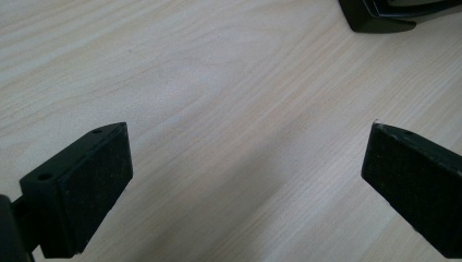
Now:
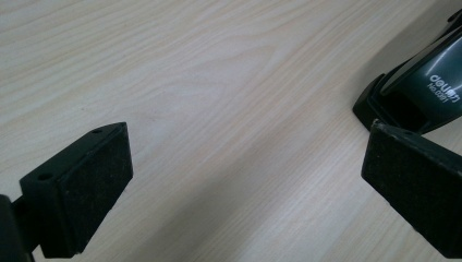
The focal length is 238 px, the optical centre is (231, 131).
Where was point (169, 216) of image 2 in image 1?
[230, 172]
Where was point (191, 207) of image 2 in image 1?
[252, 164]
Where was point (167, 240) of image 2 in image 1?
[229, 197]
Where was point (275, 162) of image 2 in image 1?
[339, 120]
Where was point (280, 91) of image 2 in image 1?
[343, 43]
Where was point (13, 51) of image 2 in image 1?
out of view
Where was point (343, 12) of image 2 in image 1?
out of view
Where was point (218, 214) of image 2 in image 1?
[281, 172]
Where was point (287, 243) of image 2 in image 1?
[352, 206]
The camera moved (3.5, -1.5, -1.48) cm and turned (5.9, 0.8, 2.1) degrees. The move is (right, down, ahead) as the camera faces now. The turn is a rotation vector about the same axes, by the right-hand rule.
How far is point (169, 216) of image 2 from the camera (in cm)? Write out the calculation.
In image 1: (230, 172)
Lens distortion: small
Without the rotation = (230, 172) rotated by (-5.9, -0.8, -2.1) degrees = (229, 198)
Shift in x = 229 - 169 = 60 px
Pixels from centre = 229 - 231 = -2 px
Depth = (focal length * move right - pixels from centre * move ahead) / shift = (238 * 3.5 - (-2) * (-1.48)) / 60 = (833 - 2.96) / 60 = 830.04 / 60 = 13.8 cm
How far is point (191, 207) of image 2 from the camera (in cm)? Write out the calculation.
In image 1: (252, 164)
Lens distortion: small
Without the rotation = (252, 164) rotated by (-5.9, -0.8, -2.1) degrees = (251, 189)
Shift in x = 251 - 191 = 60 px
Pixels from centre = 251 - 231 = 20 px
Depth = (focal length * move right - pixels from centre * move ahead) / shift = (238 * 3.5 - 20 * (-1.48)) / 60 = (833 - (-29.6)) / 60 = 862.6 / 60 = 14.4 cm
